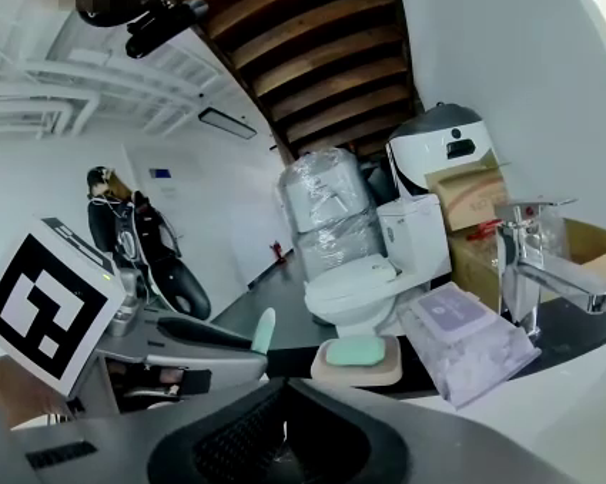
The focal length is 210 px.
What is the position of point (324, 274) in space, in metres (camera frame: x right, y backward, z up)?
(0.118, -1.165, -0.174)

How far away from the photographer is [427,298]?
26.3cm

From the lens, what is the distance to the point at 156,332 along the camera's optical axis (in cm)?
12.3

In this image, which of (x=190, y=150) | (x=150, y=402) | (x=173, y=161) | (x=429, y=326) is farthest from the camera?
(x=190, y=150)

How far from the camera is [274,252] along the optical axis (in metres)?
3.976

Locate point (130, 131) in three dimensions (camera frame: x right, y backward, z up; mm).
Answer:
(-1772, -1773, 1229)

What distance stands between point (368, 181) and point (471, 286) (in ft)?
4.743

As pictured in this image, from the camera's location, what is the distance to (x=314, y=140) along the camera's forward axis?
2.192 meters

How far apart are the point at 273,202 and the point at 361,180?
3281 millimetres

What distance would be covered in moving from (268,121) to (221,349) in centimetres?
206.0

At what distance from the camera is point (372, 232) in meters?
1.245

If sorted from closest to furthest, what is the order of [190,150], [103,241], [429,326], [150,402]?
1. [150,402]
2. [429,326]
3. [103,241]
4. [190,150]

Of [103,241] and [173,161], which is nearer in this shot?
[103,241]

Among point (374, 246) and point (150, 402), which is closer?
point (150, 402)

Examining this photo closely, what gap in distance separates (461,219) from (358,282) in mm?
508

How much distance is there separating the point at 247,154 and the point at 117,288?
4.307 m

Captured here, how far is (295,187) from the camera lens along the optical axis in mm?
1296

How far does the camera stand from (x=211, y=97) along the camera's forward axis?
7.583ft

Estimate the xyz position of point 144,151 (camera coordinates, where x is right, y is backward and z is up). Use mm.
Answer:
(-1661, -1909, 1023)

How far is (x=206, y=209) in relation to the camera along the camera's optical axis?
259.6cm

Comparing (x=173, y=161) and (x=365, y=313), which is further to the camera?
(x=173, y=161)

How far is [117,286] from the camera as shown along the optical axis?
82mm

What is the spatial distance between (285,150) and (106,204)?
65.66 inches
